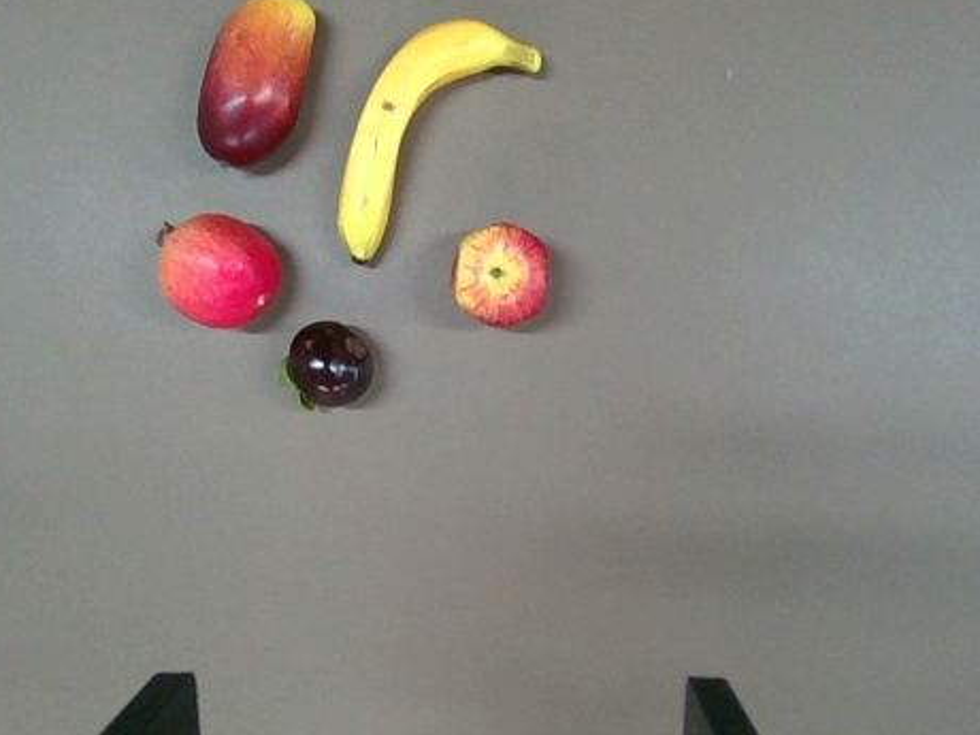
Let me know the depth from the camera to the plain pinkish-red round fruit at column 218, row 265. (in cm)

54.4

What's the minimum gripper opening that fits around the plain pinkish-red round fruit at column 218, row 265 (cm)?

8.0

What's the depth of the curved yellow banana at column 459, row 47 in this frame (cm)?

55.8

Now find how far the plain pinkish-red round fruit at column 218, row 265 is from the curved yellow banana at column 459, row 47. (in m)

0.219

